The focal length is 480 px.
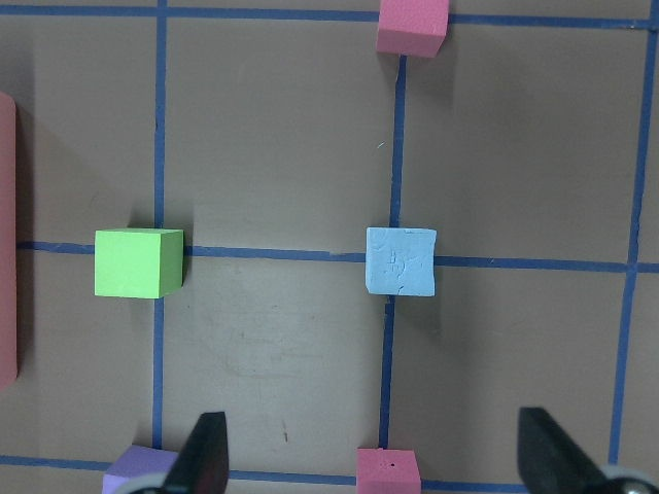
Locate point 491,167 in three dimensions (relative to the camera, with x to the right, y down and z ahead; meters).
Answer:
(0.160, -0.082, 0.481)

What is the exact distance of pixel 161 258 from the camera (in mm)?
440

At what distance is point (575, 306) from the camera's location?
48.7cm

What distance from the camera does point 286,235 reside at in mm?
492

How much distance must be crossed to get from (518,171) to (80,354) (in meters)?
0.494

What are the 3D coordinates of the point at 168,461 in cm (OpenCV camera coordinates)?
(-17.0, 22.1, 49.5)

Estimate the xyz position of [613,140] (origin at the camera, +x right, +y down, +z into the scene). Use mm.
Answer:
(280, -108, 475)

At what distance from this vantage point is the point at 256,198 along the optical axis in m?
0.490

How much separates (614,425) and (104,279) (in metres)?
0.528

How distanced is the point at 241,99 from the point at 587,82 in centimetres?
34.5

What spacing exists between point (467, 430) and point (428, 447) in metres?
0.044

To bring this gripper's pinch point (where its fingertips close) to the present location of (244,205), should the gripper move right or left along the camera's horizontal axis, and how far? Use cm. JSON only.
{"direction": "left", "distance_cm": 10.3}

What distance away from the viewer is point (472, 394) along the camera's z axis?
497 mm

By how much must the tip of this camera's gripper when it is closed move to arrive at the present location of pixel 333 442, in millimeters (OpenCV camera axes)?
(-12, 147, 345)

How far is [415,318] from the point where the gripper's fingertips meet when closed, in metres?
0.342

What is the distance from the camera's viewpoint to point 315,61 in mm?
478

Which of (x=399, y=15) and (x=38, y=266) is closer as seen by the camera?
(x=399, y=15)

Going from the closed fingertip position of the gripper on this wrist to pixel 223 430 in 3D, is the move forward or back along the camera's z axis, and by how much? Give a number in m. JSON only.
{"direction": "back", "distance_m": 0.019}

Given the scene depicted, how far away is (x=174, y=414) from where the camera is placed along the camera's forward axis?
20.03 inches

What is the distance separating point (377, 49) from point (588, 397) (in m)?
0.416

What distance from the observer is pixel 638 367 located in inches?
19.27

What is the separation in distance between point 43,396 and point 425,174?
0.469 m

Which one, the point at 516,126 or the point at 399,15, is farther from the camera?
the point at 516,126

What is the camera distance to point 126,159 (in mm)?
491
